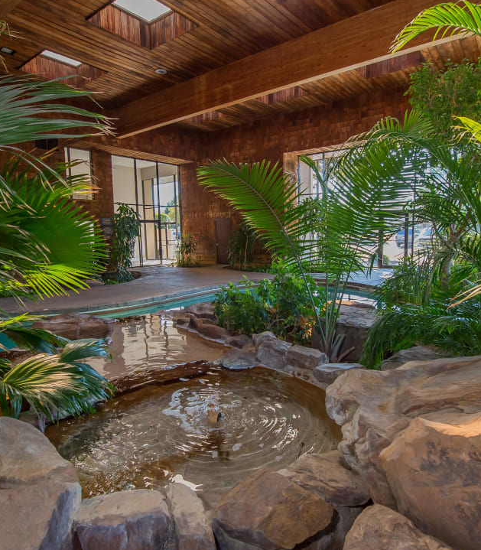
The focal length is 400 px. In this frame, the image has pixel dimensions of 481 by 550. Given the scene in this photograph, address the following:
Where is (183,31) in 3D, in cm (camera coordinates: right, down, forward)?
(-99, -420, 692)

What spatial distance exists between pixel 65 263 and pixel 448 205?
2.28 metres

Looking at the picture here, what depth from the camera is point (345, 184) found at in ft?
10.3

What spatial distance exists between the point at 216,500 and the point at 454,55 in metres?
9.36

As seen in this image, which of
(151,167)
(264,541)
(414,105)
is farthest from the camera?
(151,167)

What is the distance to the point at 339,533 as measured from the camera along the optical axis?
1523mm

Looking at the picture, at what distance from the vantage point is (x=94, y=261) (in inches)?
82.4

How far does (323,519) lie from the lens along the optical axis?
151 cm

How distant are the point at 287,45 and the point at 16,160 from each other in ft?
20.5

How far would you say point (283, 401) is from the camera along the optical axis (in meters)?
2.92

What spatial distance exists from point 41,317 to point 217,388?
1722 millimetres

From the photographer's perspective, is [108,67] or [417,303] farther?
[108,67]

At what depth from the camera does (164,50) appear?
7624 millimetres

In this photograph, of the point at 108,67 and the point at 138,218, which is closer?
the point at 108,67

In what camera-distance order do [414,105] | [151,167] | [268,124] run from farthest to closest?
[151,167], [268,124], [414,105]

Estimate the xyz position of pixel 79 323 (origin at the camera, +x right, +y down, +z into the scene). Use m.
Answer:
(-2.08, 0.63, 5.19)

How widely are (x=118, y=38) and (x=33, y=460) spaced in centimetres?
749

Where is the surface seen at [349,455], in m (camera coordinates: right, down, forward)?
(0.49, 0.82, 1.77)

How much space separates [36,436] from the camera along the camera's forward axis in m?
1.85

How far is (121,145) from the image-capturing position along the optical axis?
40.6ft

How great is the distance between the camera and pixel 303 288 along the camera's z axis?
4.61 m

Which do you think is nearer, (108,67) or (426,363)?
(426,363)

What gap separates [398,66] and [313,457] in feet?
30.5
